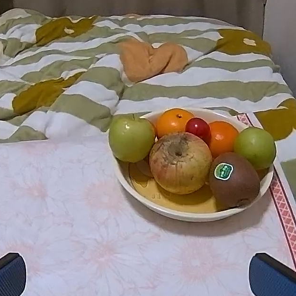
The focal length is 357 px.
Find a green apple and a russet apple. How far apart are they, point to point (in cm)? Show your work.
Green apple: at (130, 137), depth ≈ 40.6 cm
Russet apple: at (179, 162), depth ≈ 38.3 cm
Difference in the image plane ≈ 6.1 cm
Depth difference = 40.6 − 38.3 = 2.3 cm
Total distance = √(difference in the image plane² + depth difference²) = √(6.1² + 2.3²) = 6.5 cm
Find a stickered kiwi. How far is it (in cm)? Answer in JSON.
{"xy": [234, 179], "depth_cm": 35.9}
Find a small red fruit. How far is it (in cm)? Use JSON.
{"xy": [197, 126], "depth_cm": 42.5}
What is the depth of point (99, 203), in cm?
42.4
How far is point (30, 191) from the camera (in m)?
0.44
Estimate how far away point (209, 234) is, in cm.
38.7
